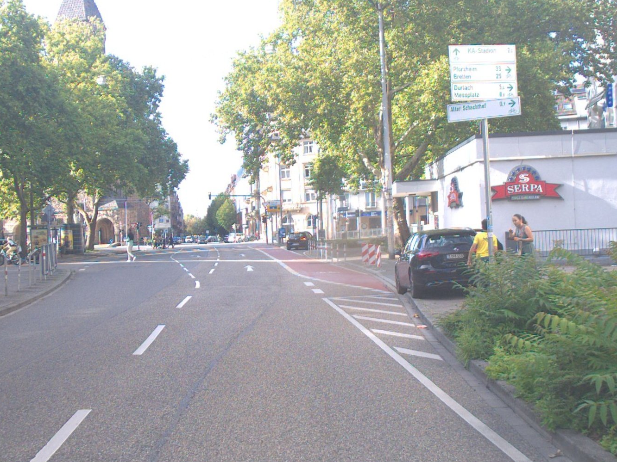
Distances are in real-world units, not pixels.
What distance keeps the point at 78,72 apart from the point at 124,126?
1536cm

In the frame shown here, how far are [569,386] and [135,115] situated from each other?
73.1 meters

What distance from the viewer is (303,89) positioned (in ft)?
113

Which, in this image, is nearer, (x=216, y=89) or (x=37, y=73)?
(x=216, y=89)

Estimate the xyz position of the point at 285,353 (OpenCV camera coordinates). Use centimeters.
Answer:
(-29, 149, 953)

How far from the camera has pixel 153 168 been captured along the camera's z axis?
233ft

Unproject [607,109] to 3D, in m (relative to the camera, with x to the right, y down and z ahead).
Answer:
(19.20, -7.44, 49.24)

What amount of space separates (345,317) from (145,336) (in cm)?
373

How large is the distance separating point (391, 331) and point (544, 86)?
85.3 ft

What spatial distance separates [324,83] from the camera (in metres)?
33.9

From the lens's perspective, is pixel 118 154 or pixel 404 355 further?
pixel 118 154

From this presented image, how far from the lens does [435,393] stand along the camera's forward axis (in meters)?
7.15

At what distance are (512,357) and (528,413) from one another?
3.85ft

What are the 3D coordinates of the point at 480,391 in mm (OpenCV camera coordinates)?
(1631, 1462, 7223)

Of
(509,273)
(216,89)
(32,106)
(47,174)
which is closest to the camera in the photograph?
(509,273)

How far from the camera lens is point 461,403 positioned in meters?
6.72

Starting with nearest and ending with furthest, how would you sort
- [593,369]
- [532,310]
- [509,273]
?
[593,369] < [532,310] < [509,273]

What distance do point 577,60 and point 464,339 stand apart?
93.5 feet

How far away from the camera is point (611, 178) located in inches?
1082

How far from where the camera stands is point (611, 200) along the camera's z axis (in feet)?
90.1

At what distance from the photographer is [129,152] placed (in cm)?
6976

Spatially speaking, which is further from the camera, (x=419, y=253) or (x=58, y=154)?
(x=58, y=154)

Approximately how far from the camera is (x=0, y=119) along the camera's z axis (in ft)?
150
